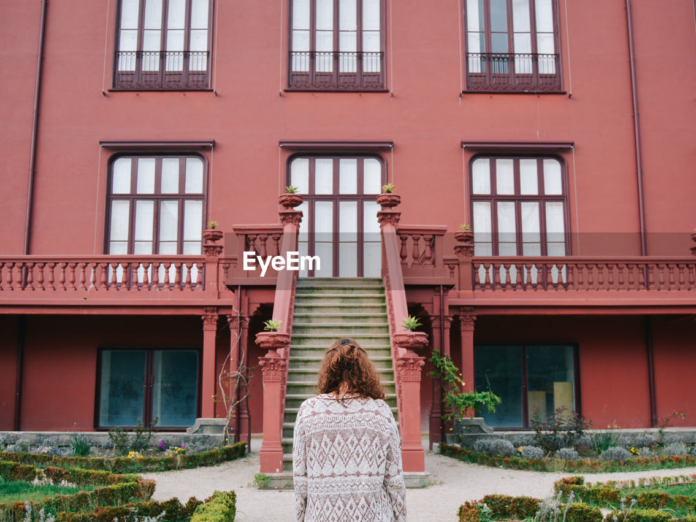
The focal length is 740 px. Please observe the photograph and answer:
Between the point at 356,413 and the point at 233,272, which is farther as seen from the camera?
the point at 233,272

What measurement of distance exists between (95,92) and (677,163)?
1289 centimetres

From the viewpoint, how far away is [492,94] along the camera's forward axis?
53.8 feet

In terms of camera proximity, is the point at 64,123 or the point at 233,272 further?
the point at 64,123

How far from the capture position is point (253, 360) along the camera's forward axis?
590 inches

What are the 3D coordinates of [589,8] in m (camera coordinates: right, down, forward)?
(5.48, -5.73, 16.73)

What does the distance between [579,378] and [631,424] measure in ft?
4.50

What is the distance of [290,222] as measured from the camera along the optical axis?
40.5ft

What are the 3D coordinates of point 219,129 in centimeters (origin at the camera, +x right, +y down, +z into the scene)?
(-283, -290, 1613)

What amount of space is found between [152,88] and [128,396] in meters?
6.72

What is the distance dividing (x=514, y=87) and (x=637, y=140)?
2909 millimetres

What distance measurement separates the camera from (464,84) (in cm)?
1640

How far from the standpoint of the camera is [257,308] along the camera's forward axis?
12.4 meters

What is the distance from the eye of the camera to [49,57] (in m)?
16.4

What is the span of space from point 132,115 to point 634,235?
1122 cm

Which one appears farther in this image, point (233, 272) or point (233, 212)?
point (233, 212)

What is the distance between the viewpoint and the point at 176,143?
15.9 meters

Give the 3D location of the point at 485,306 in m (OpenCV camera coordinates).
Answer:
(2.62, 0.87, 14.04)

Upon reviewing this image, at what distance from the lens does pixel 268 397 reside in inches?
363

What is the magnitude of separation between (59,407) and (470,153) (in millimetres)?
10222

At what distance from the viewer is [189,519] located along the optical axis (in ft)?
23.0

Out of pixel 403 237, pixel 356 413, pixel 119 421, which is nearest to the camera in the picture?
pixel 356 413

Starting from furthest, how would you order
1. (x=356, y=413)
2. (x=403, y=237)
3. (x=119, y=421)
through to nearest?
(x=119, y=421), (x=403, y=237), (x=356, y=413)
